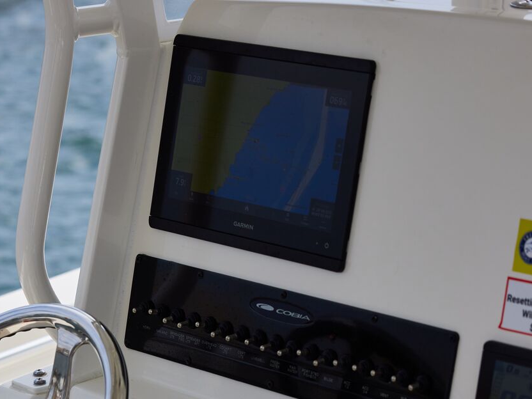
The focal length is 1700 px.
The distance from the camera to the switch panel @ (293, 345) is 1.72 meters.
